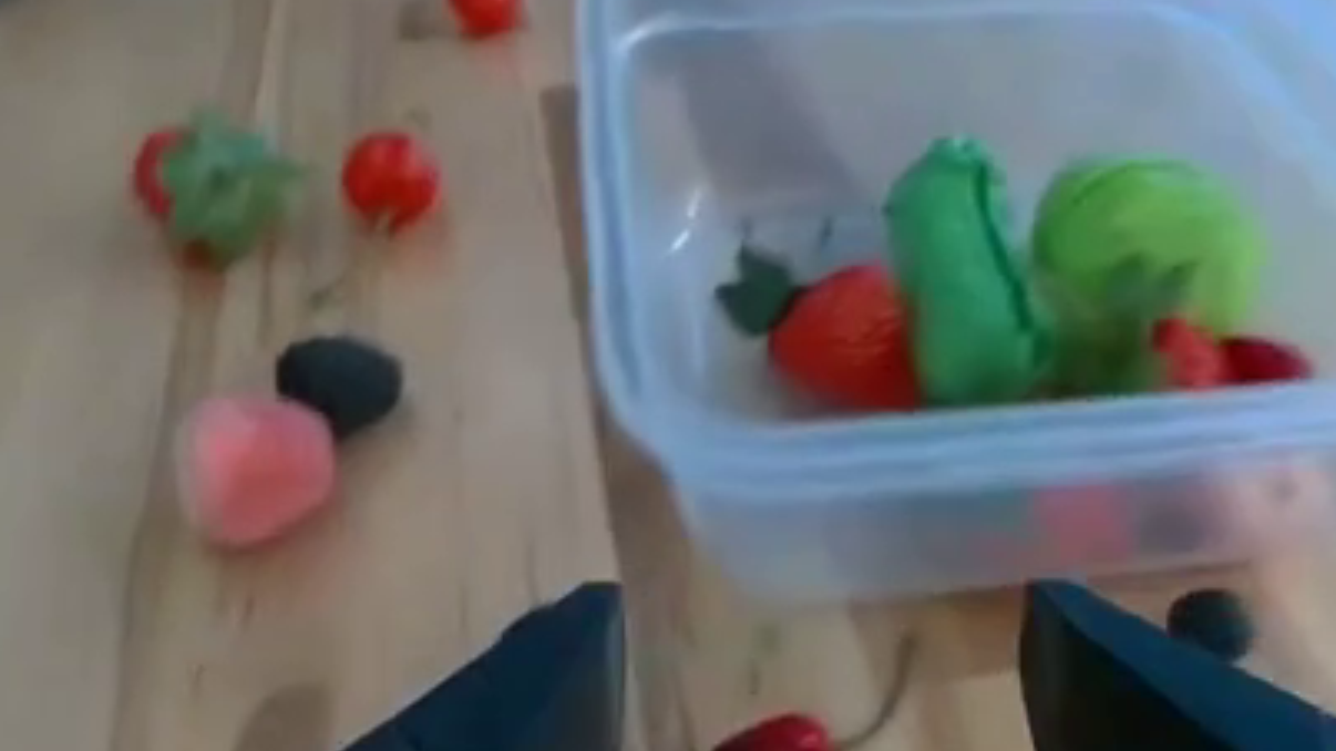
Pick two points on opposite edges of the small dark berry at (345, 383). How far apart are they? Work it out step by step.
Physical span ≈ 2.4 cm
Endpoints: (296, 343), (384, 414)
Span in pixels = √((384 - 296)² + (414 - 343)²) = 113 px
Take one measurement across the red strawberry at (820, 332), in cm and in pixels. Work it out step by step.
Physical span ≈ 3.9 cm
Endpoints: (732, 321), (907, 344)
Span in pixels = √((907 - 732)² + (344 - 321)²) = 177 px
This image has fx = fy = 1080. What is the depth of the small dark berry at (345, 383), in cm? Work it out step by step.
Depth = focal length · physical span / span in pixels = 1080 · 2.4 / 113 = 22.9 cm
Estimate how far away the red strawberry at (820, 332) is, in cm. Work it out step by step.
Depth = focal length · physical span / span in pixels = 1080 · 3.9 / 177 = 23.8 cm
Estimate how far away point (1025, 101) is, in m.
0.29
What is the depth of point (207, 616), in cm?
21.1
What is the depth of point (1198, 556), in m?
0.22
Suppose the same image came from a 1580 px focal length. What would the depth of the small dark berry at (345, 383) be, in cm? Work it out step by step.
Depth = focal length · physical span / span in pixels = 1580 · 2.4 / 113 = 33.6 cm
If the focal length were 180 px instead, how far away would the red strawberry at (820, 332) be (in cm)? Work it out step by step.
Depth = focal length · physical span / span in pixels = 180 · 3.9 / 177 = 4.0 cm
